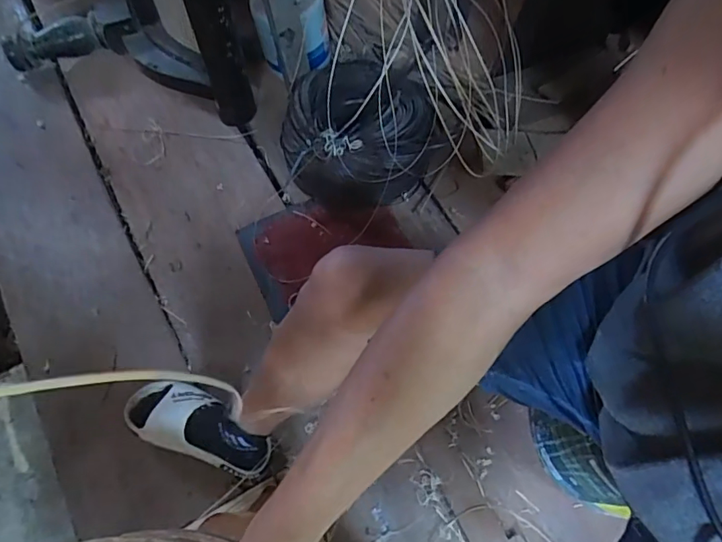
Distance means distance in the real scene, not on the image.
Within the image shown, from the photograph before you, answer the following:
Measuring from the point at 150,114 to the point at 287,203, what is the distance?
1.280 feet

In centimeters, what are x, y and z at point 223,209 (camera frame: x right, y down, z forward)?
(-28.0, -12.6, 101.8)

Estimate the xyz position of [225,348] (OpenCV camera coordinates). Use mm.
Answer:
(-247, 140, 914)

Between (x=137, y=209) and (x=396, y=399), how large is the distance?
88.0 cm

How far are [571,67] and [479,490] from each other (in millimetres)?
874

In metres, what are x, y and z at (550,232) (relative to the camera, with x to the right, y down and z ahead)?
(0.112, -0.022, 0.297)

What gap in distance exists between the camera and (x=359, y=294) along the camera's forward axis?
0.495 m

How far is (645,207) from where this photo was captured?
26.8 centimetres

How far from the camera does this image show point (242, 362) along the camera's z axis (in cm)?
90.2

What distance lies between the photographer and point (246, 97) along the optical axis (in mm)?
1069

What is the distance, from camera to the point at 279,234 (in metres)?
0.992

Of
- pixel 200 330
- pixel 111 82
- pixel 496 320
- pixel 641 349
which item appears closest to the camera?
pixel 496 320

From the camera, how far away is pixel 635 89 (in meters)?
0.263

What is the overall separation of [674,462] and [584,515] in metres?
0.550

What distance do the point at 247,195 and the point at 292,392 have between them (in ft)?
1.687

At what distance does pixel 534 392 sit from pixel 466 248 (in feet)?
0.811

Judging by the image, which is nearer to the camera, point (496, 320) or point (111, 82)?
point (496, 320)

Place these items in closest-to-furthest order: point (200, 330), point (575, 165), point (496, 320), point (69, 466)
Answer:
point (575, 165), point (496, 320), point (69, 466), point (200, 330)

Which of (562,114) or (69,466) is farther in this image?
(562,114)

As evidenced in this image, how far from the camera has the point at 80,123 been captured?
1117mm

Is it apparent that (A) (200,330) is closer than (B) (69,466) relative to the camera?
No

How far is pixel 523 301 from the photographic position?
33.4 centimetres

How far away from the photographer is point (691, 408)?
34.0cm
